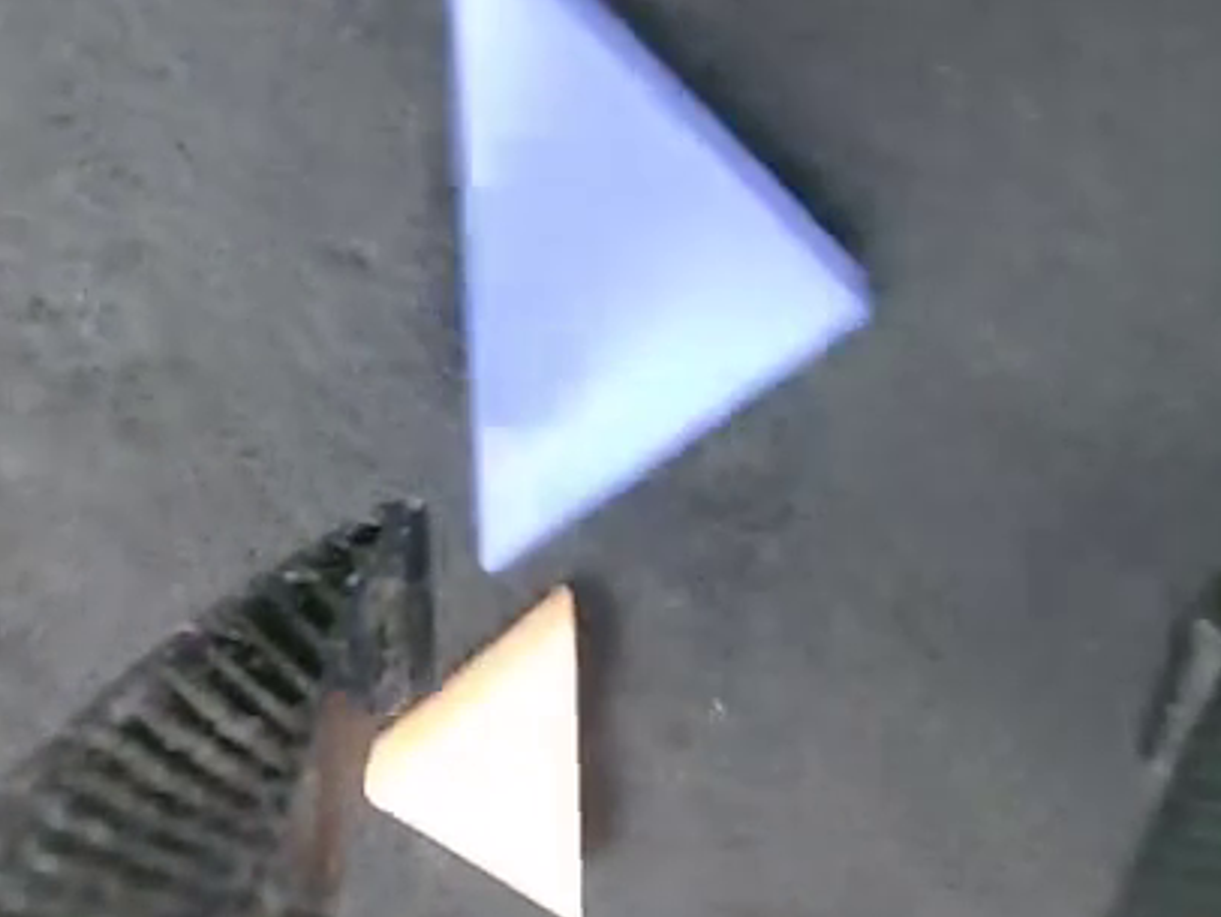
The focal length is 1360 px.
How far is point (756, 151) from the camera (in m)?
0.123
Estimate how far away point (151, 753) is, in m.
0.094
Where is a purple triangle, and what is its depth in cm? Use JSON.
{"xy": [648, 281], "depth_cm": 12.5}
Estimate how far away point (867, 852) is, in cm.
17.5
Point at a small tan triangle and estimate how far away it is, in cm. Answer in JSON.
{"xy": [473, 768], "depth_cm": 15.8}
